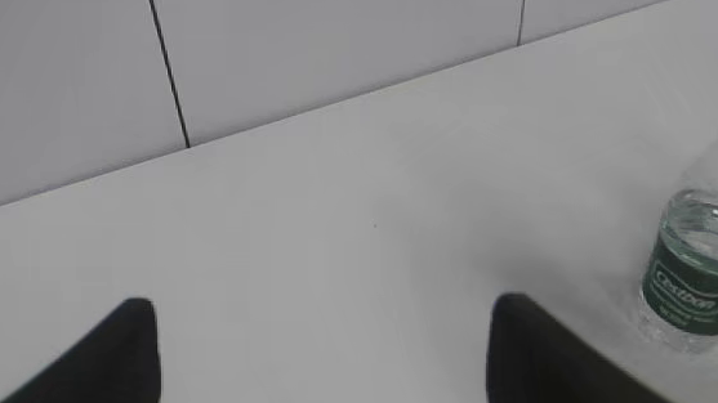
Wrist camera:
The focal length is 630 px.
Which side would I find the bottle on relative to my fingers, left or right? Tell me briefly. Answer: The bottle? right.
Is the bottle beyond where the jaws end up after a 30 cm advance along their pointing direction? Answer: no
